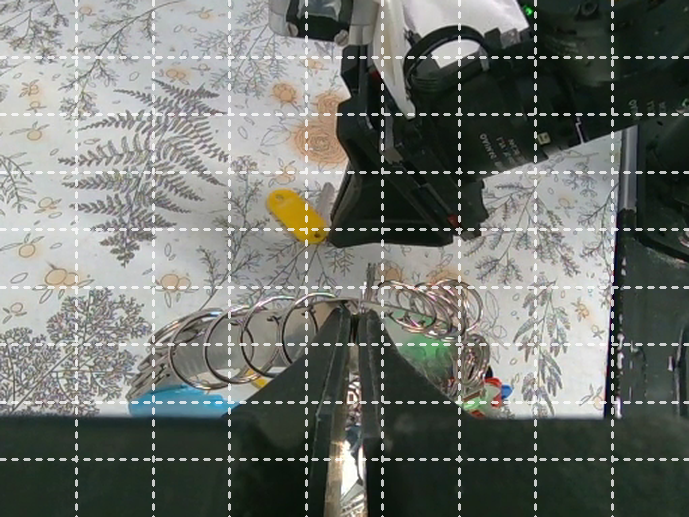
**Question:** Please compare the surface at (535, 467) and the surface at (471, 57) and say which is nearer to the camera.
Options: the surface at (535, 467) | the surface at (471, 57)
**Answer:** the surface at (535, 467)

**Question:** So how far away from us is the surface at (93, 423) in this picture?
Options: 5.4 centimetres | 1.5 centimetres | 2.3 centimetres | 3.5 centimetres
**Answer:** 3.5 centimetres

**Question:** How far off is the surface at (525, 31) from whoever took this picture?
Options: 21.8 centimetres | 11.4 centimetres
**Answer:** 21.8 centimetres

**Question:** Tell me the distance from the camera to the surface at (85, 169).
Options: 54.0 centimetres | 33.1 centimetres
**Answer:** 33.1 centimetres

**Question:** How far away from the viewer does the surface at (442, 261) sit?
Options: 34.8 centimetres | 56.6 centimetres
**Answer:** 34.8 centimetres

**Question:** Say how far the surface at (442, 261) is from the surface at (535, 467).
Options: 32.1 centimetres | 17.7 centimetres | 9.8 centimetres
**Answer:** 32.1 centimetres

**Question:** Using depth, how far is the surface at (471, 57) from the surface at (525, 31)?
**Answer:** 2.5 centimetres

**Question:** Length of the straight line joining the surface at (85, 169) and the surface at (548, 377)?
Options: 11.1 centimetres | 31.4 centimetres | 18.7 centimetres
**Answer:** 31.4 centimetres

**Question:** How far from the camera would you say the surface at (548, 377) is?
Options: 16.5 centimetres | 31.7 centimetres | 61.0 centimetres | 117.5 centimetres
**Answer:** 31.7 centimetres

